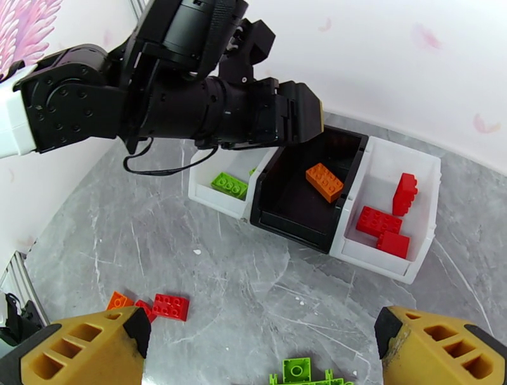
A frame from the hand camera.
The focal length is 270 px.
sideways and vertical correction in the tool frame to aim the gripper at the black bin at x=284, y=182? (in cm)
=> Aligning the claw with the black bin at x=284, y=182 in the gripper frame takes 3.6 cm right and 9.2 cm down.
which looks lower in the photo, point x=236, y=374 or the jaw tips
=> In the photo, point x=236, y=374 appears lower than the jaw tips.
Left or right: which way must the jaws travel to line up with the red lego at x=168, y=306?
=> That's left.
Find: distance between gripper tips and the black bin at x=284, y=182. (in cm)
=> About 34.0 cm straight-line.
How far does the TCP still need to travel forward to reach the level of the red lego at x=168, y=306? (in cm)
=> I'd say 16.4 cm.
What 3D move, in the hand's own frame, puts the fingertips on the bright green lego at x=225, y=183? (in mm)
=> It's 60 mm left, 106 mm down and 350 mm forward in the gripper's frame.
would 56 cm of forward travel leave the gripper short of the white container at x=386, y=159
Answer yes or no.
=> No
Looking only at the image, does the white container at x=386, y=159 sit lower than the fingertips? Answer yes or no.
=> No.
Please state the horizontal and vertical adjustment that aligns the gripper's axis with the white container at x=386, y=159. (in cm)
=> In gripper coordinates, pointing the fingers straight at the white container at x=386, y=159 calls for a shift of 19.3 cm right and 4.0 cm down.
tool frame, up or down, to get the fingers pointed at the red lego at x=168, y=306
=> For pointing at the red lego at x=168, y=306, the required vertical shift in gripper coordinates is down.
